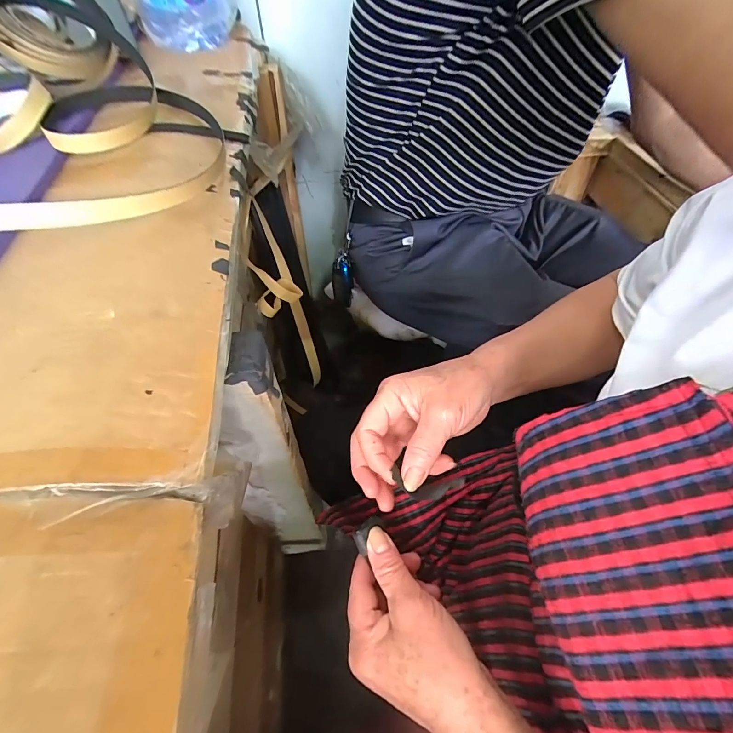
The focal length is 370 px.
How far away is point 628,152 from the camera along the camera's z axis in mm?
677

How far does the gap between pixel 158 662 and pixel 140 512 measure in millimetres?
64

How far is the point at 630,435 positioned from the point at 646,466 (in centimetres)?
1.4

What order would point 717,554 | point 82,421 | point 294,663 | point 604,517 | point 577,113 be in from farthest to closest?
point 294,663, point 577,113, point 82,421, point 604,517, point 717,554

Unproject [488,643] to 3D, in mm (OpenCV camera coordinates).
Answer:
(96, 218, 290)

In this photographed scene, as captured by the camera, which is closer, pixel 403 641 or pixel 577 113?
pixel 403 641

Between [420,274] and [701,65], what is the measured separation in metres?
0.33

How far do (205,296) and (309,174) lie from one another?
0.66m

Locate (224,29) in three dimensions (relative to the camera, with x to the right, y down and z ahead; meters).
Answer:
(-0.204, -0.485, 0.530)

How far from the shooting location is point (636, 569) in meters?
0.16

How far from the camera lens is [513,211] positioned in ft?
1.81

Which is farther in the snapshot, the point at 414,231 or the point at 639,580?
the point at 414,231

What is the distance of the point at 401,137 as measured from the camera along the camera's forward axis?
47.1cm

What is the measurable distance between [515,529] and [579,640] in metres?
0.15

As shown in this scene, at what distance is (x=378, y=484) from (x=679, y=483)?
167 millimetres

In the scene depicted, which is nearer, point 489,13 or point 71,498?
point 71,498

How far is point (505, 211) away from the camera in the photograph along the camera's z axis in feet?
1.80

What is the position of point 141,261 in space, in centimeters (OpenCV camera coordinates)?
(-16.1, -7.5, 26.3)

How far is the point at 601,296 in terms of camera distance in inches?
12.47

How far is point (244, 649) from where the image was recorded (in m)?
0.46

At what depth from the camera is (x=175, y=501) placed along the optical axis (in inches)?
7.53

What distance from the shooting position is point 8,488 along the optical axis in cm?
17.0

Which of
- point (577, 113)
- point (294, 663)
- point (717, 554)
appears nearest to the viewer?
point (717, 554)
